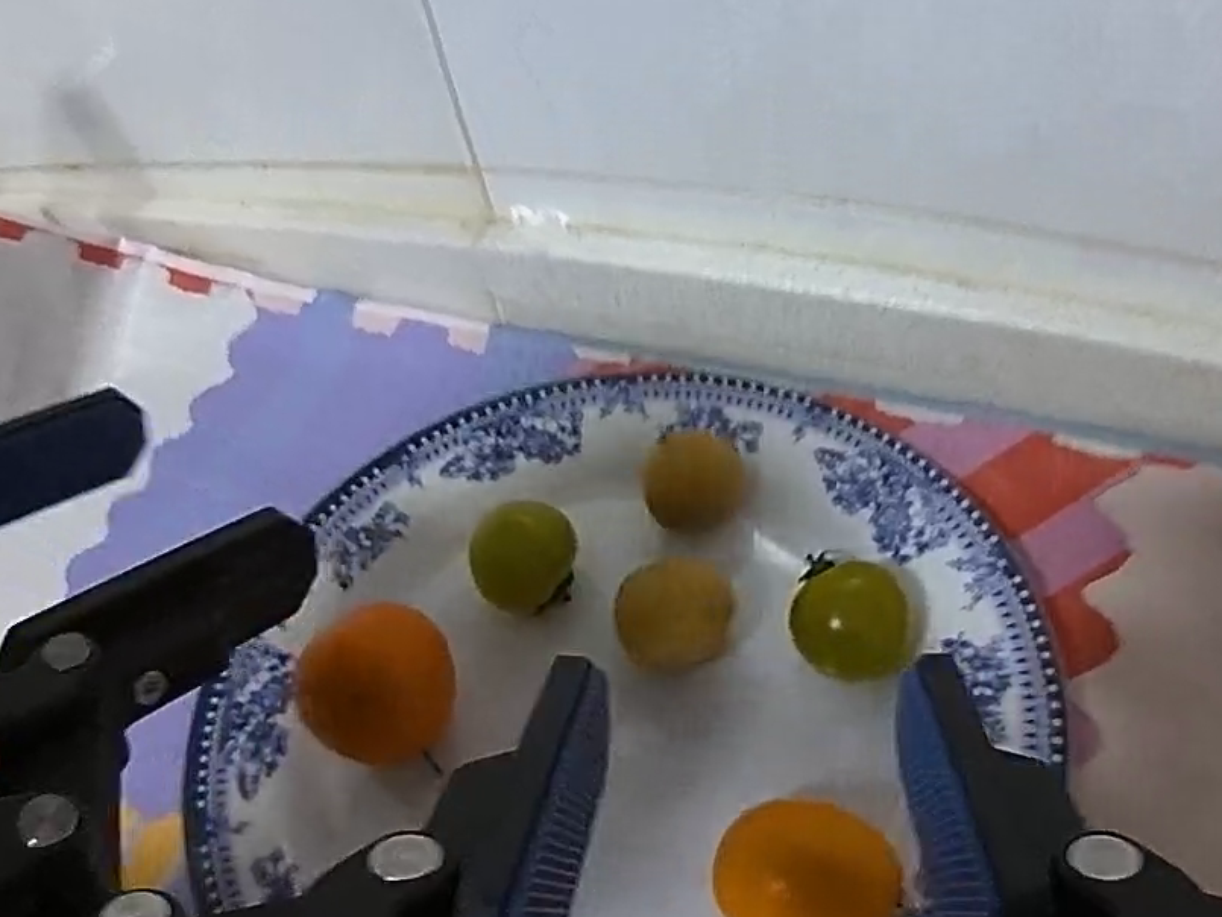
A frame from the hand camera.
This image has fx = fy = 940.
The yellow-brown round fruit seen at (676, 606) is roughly 2.8 centimeters across.
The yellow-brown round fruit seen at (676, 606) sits 21.4 centimeters from the camera.
